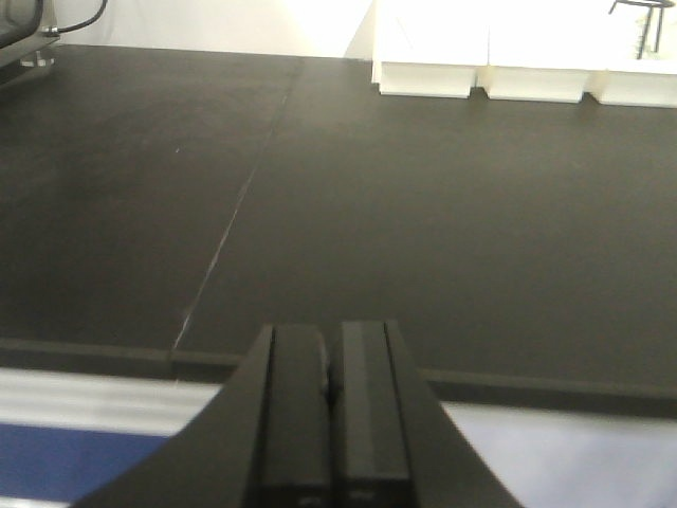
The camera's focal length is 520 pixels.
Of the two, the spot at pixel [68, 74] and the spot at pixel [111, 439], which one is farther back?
spot at pixel [68, 74]
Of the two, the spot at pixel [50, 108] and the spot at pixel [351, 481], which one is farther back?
spot at pixel [50, 108]
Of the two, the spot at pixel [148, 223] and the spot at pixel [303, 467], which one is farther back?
spot at pixel [148, 223]
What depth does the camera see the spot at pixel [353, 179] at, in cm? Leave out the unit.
53
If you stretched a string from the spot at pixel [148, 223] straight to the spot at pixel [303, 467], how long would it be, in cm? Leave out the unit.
40
